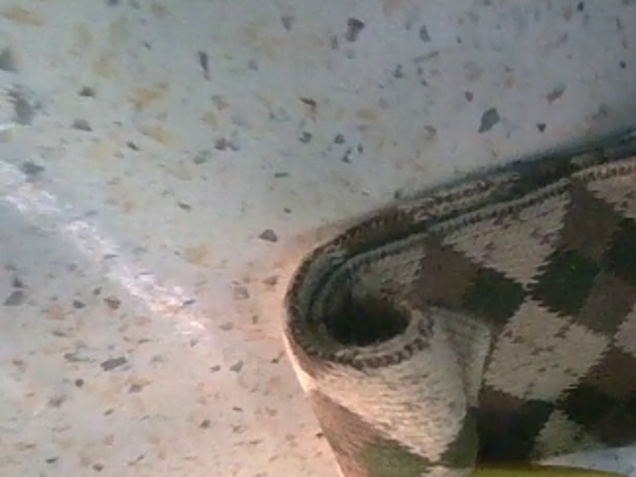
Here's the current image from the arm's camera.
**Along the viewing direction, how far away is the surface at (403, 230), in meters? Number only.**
0.126

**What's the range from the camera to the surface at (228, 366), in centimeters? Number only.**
14.1

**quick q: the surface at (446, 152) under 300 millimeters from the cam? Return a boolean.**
true

